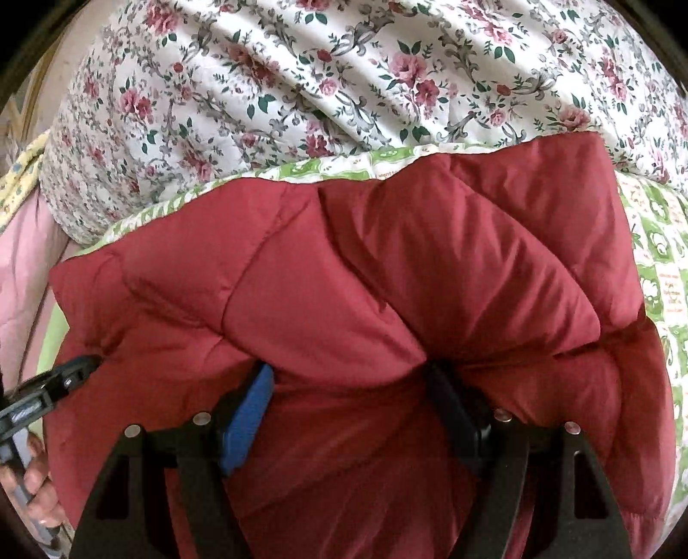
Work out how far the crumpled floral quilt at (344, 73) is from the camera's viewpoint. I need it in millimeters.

152 mm.

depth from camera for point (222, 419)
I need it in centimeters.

7.1 cm.

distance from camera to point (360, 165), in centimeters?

19.8 cm.

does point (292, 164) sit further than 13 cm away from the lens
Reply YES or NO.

YES.

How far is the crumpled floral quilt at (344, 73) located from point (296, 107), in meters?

0.050 m.

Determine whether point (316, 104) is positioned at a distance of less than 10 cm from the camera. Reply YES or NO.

NO.

